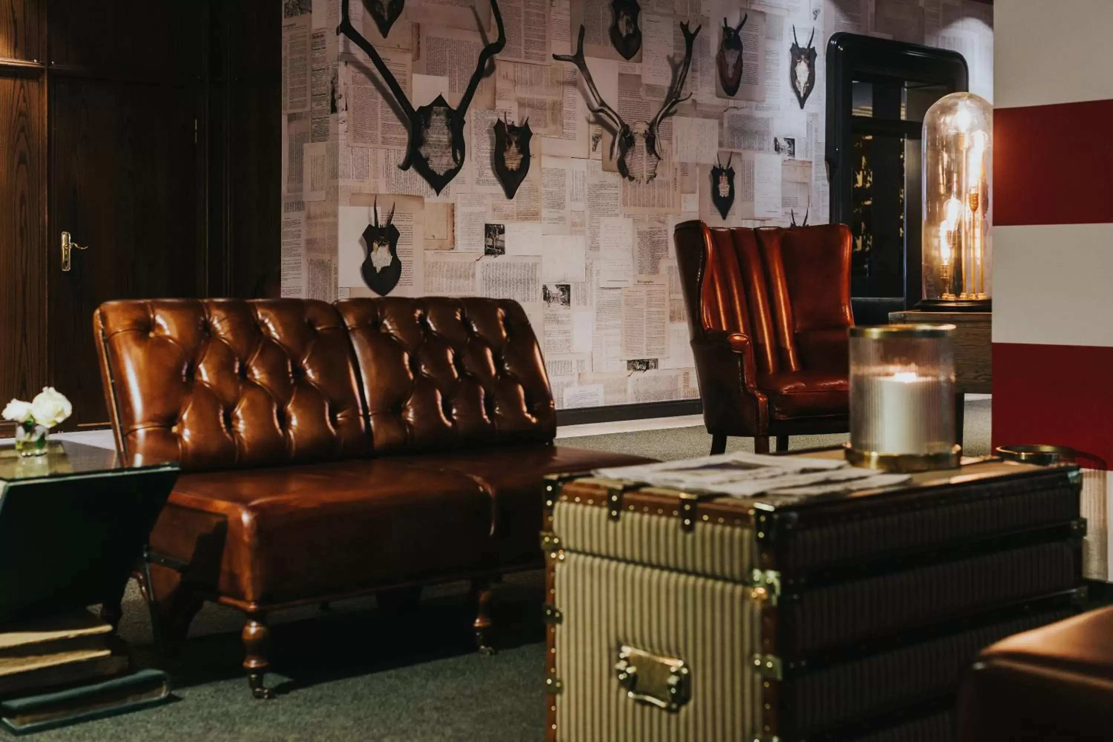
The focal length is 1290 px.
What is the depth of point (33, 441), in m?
2.81
